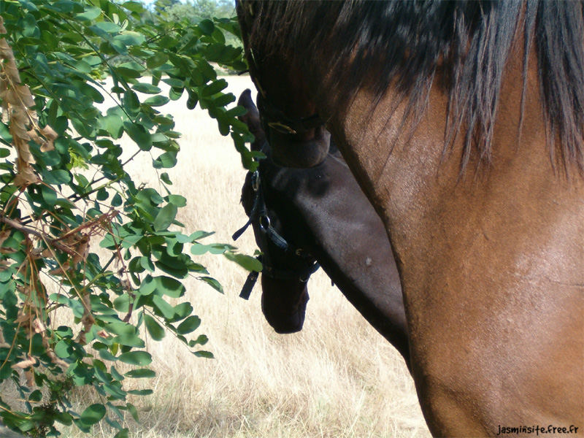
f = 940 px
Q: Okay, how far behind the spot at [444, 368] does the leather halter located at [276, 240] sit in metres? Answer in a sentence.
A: Measured from the camera, the leather halter located at [276, 240] sits behind the spot at [444, 368] by 0.94 m.
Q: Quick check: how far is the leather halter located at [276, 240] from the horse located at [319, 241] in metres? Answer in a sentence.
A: The actual distance between the leather halter located at [276, 240] and the horse located at [319, 241] is close to 0.16 m.
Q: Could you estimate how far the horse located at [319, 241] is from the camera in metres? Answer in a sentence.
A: In camera coordinates, the horse located at [319, 241] has a depth of 2.69 m.
